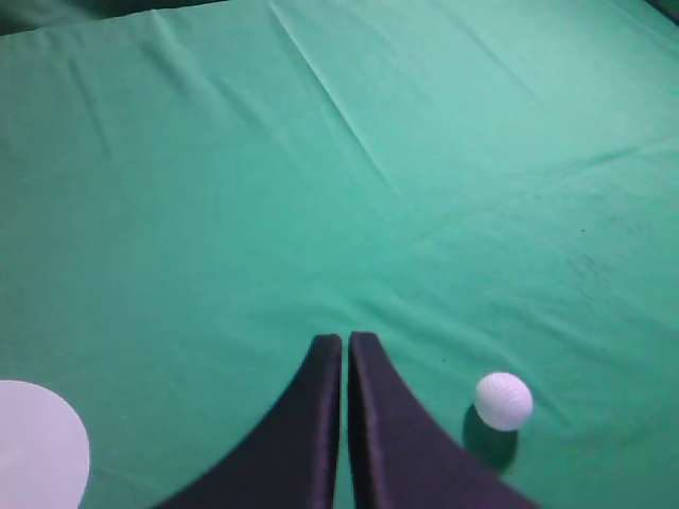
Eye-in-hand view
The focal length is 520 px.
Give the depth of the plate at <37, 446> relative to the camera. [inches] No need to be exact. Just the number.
13
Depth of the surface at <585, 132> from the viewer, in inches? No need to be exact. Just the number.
23
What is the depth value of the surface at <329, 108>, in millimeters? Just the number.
537
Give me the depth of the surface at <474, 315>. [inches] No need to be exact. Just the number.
17
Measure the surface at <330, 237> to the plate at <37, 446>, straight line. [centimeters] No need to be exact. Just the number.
26
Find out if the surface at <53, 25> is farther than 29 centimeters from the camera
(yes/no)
Yes
